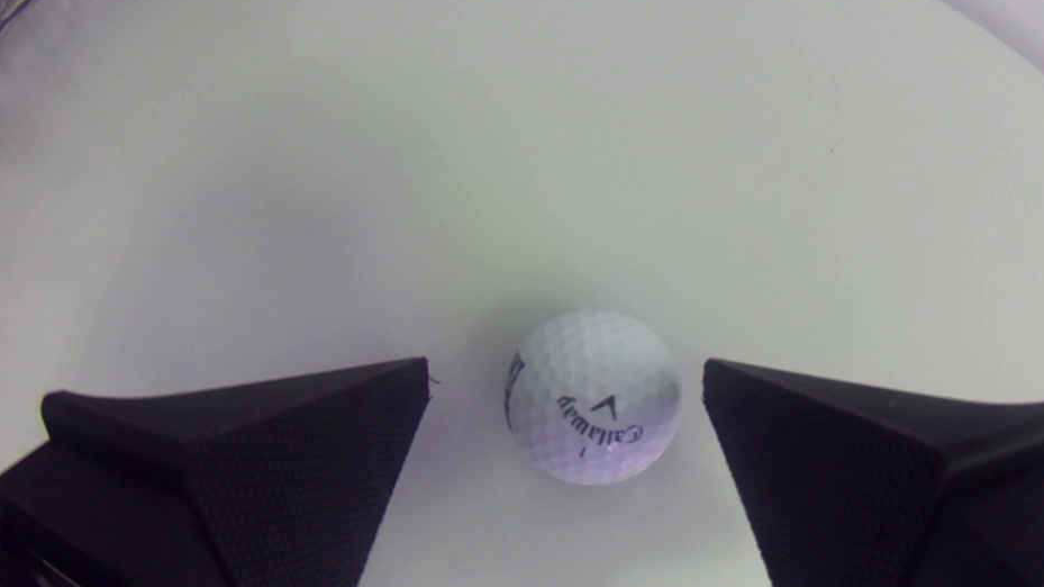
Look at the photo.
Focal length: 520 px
Is the breadth of the white golf ball smaller than 9 cm? Yes or no?

yes

Say the depth of the white golf ball. I need it in centimeters. Leave out the unit.

9.8

